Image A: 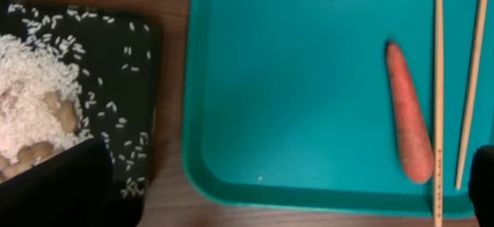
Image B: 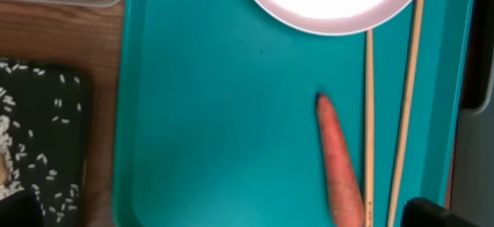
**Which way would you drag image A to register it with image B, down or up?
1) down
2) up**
1) down

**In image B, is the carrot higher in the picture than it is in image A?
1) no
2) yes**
1) no

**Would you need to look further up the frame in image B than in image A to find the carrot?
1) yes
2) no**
2) no

